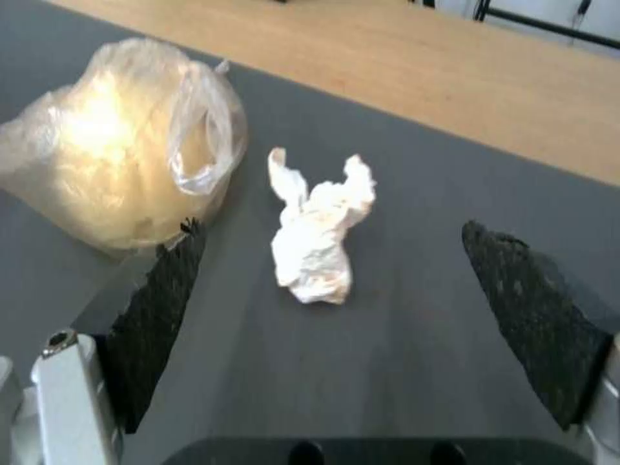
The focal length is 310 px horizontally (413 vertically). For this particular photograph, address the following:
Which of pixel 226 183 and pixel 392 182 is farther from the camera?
pixel 392 182

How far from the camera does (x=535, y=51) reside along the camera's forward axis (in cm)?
38.8

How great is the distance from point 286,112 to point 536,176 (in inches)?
7.61

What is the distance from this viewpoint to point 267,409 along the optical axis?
12.1cm

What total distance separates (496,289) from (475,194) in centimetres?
12.0

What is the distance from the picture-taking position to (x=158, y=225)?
146 mm

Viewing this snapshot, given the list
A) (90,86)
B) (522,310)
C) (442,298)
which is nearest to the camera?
(522,310)

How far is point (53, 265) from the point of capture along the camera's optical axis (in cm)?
13.6

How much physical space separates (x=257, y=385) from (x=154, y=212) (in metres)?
0.075

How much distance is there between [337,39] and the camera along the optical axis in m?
0.320

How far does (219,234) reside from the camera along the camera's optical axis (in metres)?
0.160

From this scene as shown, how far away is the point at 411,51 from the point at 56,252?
1.062 ft

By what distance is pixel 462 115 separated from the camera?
0.271 metres

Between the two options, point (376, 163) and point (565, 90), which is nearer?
point (376, 163)

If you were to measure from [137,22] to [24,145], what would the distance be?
21.6 cm

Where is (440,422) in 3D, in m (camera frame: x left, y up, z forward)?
(-0.054, -0.059, 0.130)

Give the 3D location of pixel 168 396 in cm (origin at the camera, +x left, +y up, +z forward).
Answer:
(5.3, -4.6, 11.8)

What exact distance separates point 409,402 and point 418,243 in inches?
2.82

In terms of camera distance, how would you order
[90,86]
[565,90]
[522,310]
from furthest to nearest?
1. [565,90]
2. [90,86]
3. [522,310]

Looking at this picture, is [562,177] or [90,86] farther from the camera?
[562,177]

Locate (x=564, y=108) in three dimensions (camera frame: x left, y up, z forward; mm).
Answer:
(-259, 96, 319)

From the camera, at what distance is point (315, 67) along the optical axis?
286 millimetres

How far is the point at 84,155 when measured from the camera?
127 millimetres
